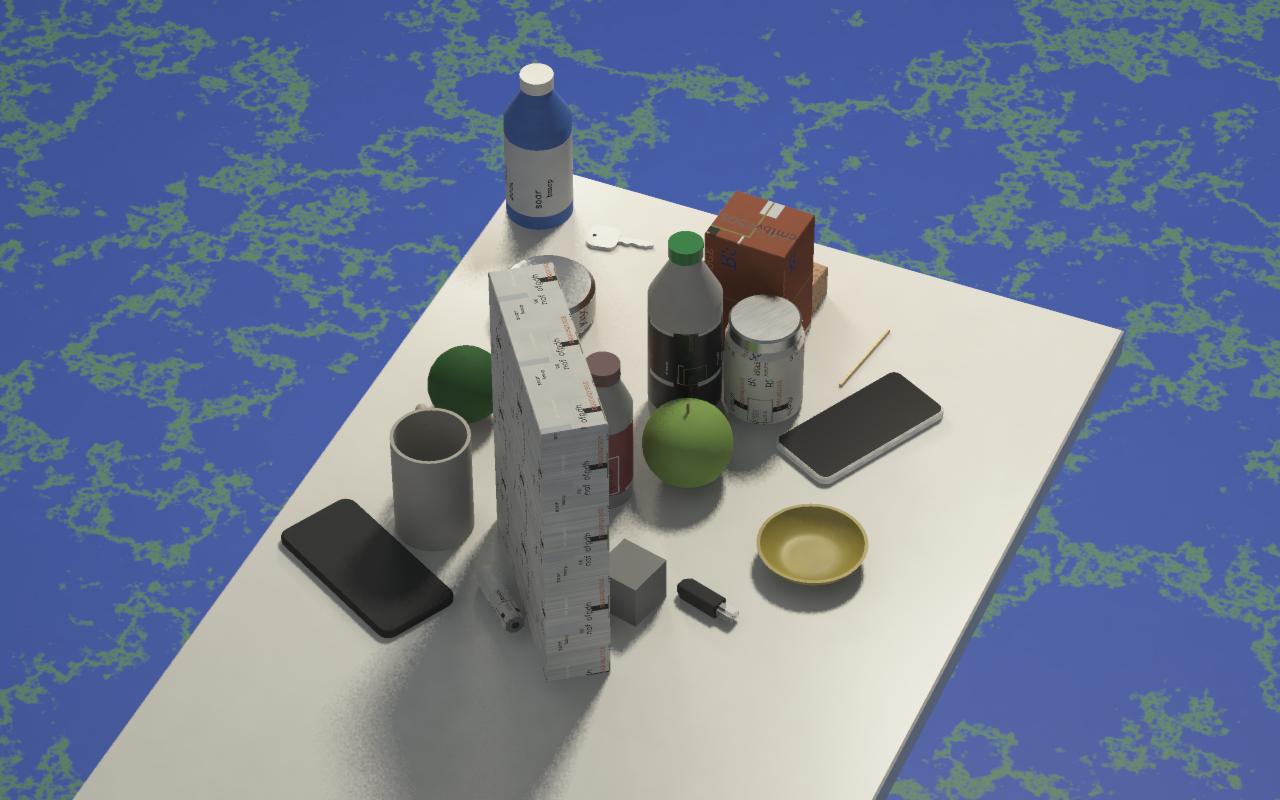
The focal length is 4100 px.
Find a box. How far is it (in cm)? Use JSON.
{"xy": [551, 471], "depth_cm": 313.6}
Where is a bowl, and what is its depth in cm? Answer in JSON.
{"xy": [812, 544], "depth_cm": 340.4}
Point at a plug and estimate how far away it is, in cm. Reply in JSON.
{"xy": [706, 600], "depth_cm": 334.3}
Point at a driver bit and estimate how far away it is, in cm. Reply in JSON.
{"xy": [863, 359], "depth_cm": 357.2}
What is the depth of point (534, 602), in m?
3.291
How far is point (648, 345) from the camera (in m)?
3.479
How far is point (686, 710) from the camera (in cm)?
327.3
